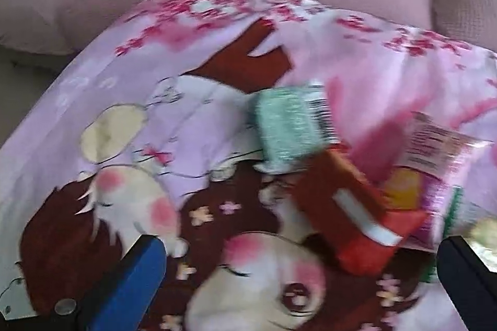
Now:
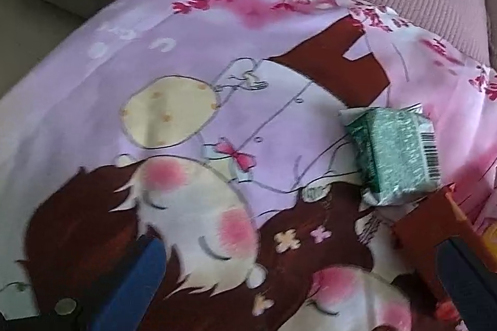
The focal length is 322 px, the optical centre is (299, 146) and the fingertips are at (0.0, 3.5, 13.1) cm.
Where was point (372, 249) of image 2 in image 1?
[278, 214]
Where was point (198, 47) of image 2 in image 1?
[133, 78]
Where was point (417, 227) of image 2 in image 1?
[309, 188]
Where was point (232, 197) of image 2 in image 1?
[157, 188]
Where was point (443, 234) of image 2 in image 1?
[328, 189]
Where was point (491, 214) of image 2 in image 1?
[397, 163]
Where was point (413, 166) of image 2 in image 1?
[300, 132]
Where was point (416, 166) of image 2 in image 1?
[303, 132]
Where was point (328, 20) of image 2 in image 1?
[242, 27]
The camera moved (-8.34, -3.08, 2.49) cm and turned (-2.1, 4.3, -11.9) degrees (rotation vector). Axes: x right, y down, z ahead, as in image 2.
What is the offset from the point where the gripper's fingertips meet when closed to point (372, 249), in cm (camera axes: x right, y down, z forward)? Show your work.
In image 1: (278, 214)
Lens distortion: small
With the camera's turn undone = (278, 214) rotated by (2.1, -4.3, 11.9) degrees = (242, 194)
Disparity in x = 242 - 372 = -130 px
Pixels from centre = 242 - 299 = -57 px
Depth = (focal length * move right - pixels from centre * move ahead) / disparity = (322 * (-8.34) - (-57) * 2.49) / (-130) = (-2685.48 - (-141.93)) / (-130) = -2543.55 / (-130) = 19.6 cm
Right of the camera: about 4.7 cm
Down from the camera: about 6.6 cm
From the fingertips = (right, down, depth) - fingertips = (4.7, 6.6, 19.6) - (0.0, 3.5, 13.1) = (4.7, 3.1, 6.5) cm
Would the fingertips close on that exact spot? no
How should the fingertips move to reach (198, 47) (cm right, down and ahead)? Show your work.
In image 1: (133, 78)
Lens distortion: too large to triangulate
Estimated depth: about 23.8 cm
Right of the camera: about -8.0 cm
Down from the camera: about -7.9 cm
From the fingertips = (right, down, depth) - fingertips = (-8.0, -7.9, 23.8) - (0.0, 3.5, 13.1) = (-8.0, -11.4, 10.7) cm
Would the fingertips close on that exact spot? no
